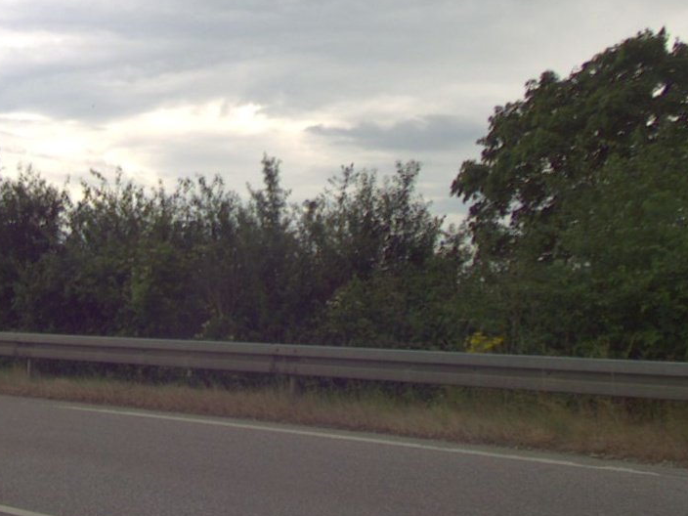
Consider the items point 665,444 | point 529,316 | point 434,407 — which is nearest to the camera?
point 665,444

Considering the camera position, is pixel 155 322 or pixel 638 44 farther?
pixel 638 44

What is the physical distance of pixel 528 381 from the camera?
30.9ft

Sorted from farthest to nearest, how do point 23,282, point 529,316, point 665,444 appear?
point 23,282 → point 529,316 → point 665,444

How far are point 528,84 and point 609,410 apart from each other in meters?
23.5

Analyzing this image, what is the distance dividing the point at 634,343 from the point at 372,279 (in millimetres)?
3308

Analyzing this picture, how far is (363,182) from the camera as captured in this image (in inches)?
590

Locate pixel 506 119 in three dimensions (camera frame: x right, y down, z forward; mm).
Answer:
(4924, -4282, 33354)

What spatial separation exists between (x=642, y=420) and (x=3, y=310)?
9710mm

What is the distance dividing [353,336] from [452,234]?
311 centimetres

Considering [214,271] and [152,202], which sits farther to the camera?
[152,202]

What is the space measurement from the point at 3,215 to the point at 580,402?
9.15 metres

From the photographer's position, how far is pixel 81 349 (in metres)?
11.9

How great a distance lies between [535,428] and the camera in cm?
942

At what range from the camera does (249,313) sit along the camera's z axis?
13.0 metres

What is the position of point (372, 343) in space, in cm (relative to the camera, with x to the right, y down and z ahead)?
(29, 96, 1174)

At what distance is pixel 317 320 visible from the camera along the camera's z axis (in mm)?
12978

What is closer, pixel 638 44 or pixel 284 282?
pixel 284 282

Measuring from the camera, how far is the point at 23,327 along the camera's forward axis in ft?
47.9

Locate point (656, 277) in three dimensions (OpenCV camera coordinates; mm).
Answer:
(2943, 184, 10620)

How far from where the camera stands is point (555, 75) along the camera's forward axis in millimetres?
32565

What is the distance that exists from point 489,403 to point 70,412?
4345 millimetres

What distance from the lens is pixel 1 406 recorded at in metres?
10.7
